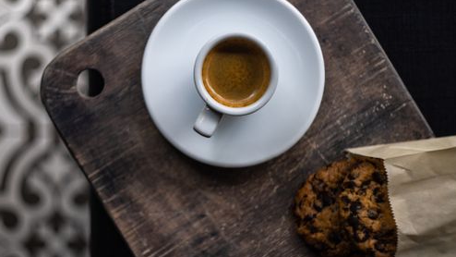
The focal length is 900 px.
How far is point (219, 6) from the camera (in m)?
0.630
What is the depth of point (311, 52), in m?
0.630
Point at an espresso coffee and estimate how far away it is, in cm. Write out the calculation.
Pixel: (236, 72)
Endpoints: (234, 106), (237, 37)
Span in the image = sqrt((237 - 234)**2 + (106 - 37)**2) = 69 px
Physical span ~ 4.8 cm
Distance = focal length * physical span / span in the image = 900 * 4.8 / 69 = 62.6 cm
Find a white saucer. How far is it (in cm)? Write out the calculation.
Pixel: (183, 92)
Endpoints: (157, 24), (310, 124)
Span in the image = sqrt((310 - 157)**2 + (124 - 24)**2) = 183 px
Physical span ~ 12.7 cm
Distance = focal length * physical span / span in the image = 900 * 12.7 / 183 = 62.5 cm
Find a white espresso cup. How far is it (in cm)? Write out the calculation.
Pixel: (215, 105)
Endpoints: (198, 133), (258, 40)
Span in the image = sqrt((258 - 198)**2 + (133 - 40)**2) = 111 px
Physical span ~ 7.4 cm
Distance = focal length * physical span / span in the image = 900 * 7.4 / 111 = 60.0 cm
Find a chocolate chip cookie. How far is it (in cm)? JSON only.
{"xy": [368, 211], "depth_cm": 61.9}
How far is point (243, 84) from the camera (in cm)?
62.4
